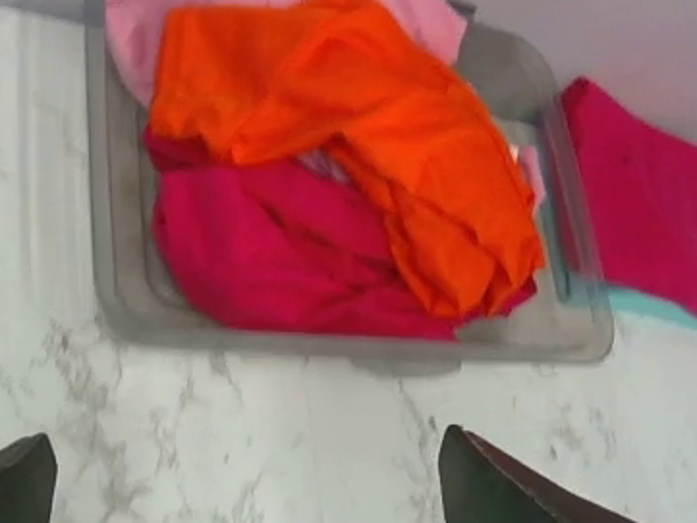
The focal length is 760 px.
Query: Which direction and how far sideways to align the fingertips with the orange cloth located at x=269, y=83? I need it in cm. Return JSON. Use signs: + is right.
Result: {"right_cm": 1.5}
Query: Determine if the end effector, advanced 100 centimetres along its pointing direction, would still be short of the orange cloth located at x=269, y=83. Return JSON.
Result: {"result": false}
